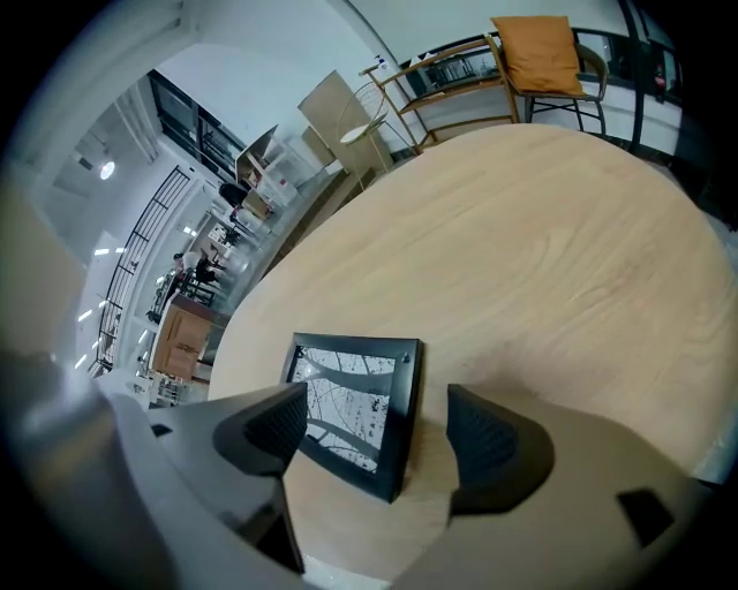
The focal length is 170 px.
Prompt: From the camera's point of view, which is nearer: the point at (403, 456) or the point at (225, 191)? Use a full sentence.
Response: Checking the point at (403, 456) against the point at (225, 191), the one with less depth is the point at (403, 456).

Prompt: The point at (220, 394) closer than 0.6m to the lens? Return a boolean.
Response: True

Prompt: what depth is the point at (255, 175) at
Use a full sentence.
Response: Relative to the camera, the point at (255, 175) sits at a depth of 2.06m.

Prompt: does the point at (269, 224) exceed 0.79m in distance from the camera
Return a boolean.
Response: True

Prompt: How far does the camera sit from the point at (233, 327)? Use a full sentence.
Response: The camera sees the point at (233, 327) at a depth of 0.40m.

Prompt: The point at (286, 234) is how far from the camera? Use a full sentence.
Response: The photo places the point at (286, 234) at a depth of 1.47m.

